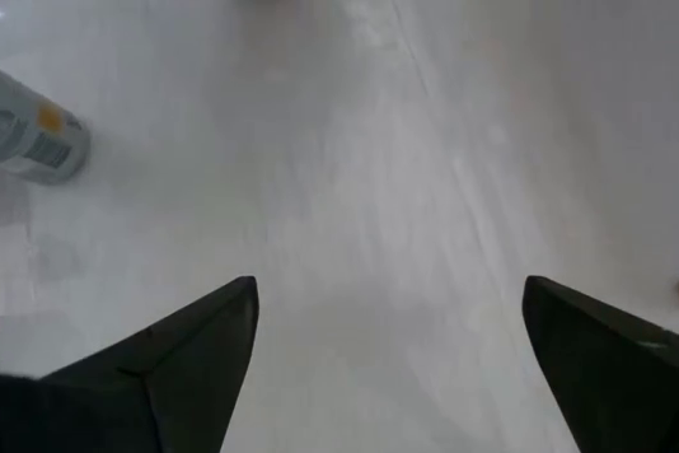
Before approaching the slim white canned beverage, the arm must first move 213 mm left and 23 mm up.
